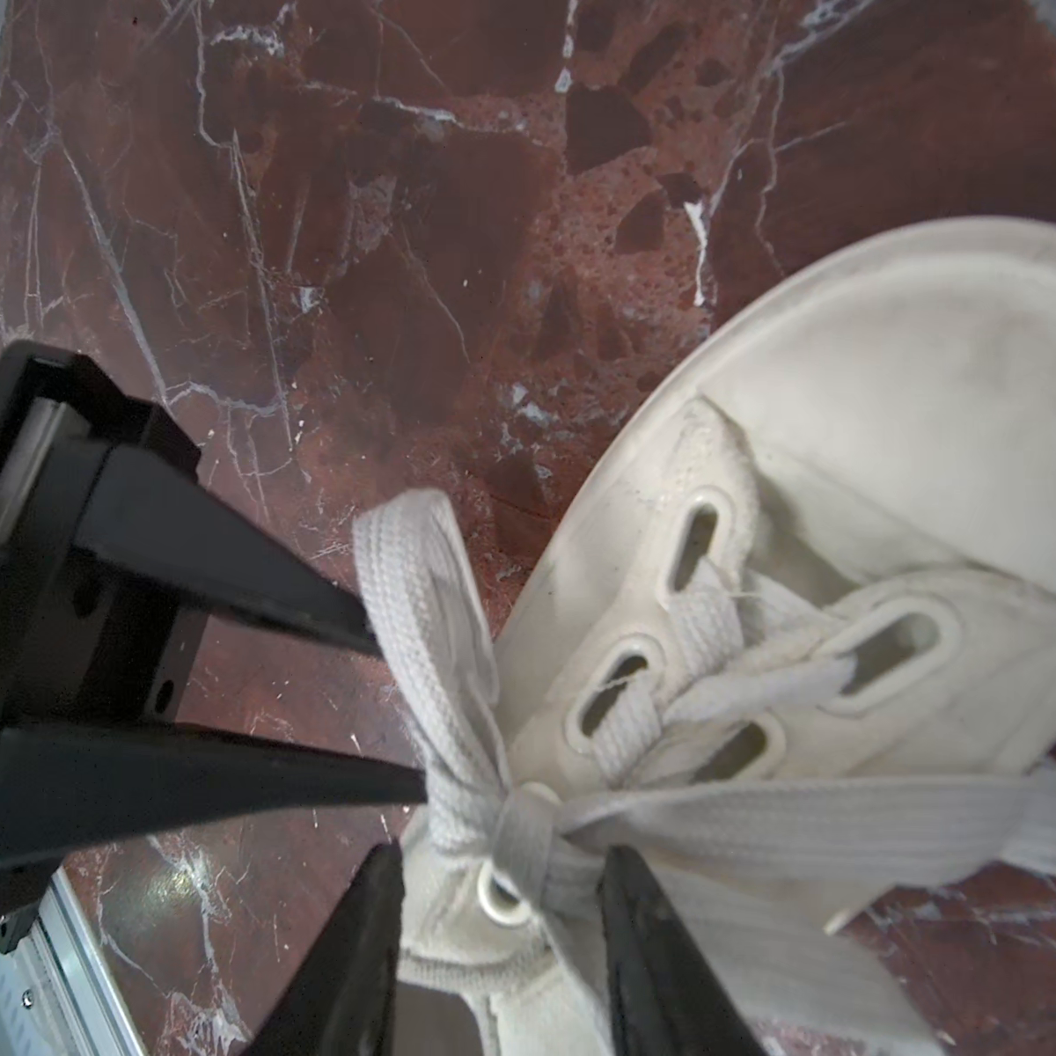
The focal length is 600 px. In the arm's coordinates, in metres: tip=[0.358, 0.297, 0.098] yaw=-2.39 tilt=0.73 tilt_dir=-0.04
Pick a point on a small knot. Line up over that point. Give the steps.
Small knot: at (525, 830)
Where the gripper would land: (514, 850)
Offset right in the image ≈ 0.001 m
Offset up in the image ≈ 0.003 m
Image right, in the arm's axes = (cos(yaw), sin(yaw)) = (cos(-2.39), sin(-2.39)) = (-0.731, -0.683)
Image up, in the arm's axes = (-sin(yaw), cos(yaw)) = (0.683, -0.731)
Move = offset right · image right + offset up · image up = 0.001 · (-0.731, -0.683) + 0.003 · (0.683, -0.731) = (0.001, -0.003) m
Target = tip + move = (0.358, 0.297) + (0.001, -0.003) = (0.359, 0.294) m
Distance to move = √(0.001² + (-0.003)²) = 0.003 m
Lined up to begin with (within 0.02 m)? 0.003 < 0.02, so yes
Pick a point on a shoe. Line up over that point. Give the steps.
Shoe: at (854, 574)
Where the gripper would land: (514, 850)
Offset right in the image ≈ 0.049 m
Offset up in the image ≈ 0.044 m
Image right, in the arm's axes = (cos(yaw), sin(yaw)) = (cos(-2.39), sin(-2.39)) = (-0.731, -0.683)
Image up, in the arm's axes = (-sin(yaw), cos(yaw)) = (0.683, -0.731)
Move = offset right · image right + offset up · image up = 0.049 · (-0.731, -0.683) + 0.044 · (0.683, -0.731) = (-0.006, -0.066) m
Target = tip + move = (0.358, 0.297) + (-0.006, -0.066) = (0.352, 0.231) m
Distance to move = √((-0.006)² + (-0.066)²) = 0.066 m
Lined up to begin with (within 0.02 m)? 0.066 ≥ 0.02, so no
